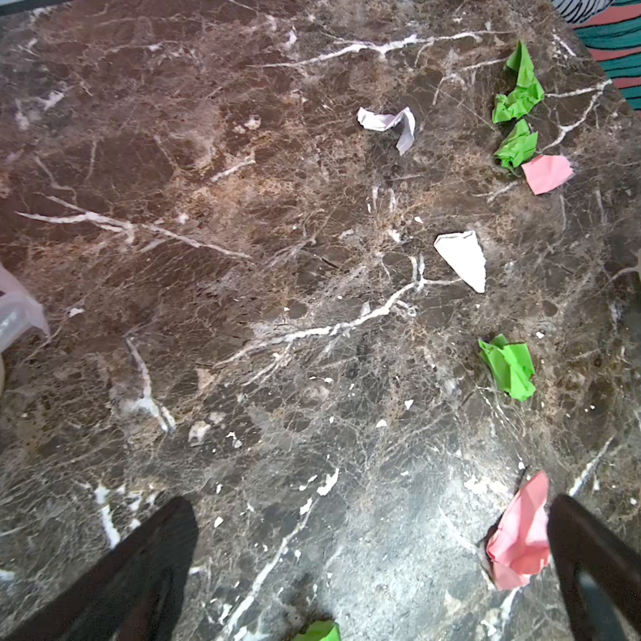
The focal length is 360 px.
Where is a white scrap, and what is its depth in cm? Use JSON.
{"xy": [458, 248], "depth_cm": 34.2}
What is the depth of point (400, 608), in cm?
26.3
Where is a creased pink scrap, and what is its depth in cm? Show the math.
Position in the image: (547, 172)
Endpoints: (527, 181), (568, 161)
Size in pixels = √((568 − 527)² + (181 − 161)²) = 46 px
Physical size ≈ 4.7 cm
Distance from the camera = focal length × physical size / size in pixels = 360 × 4.7 / 46 = 36.8 cm
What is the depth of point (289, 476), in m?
0.269
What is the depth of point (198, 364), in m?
0.274
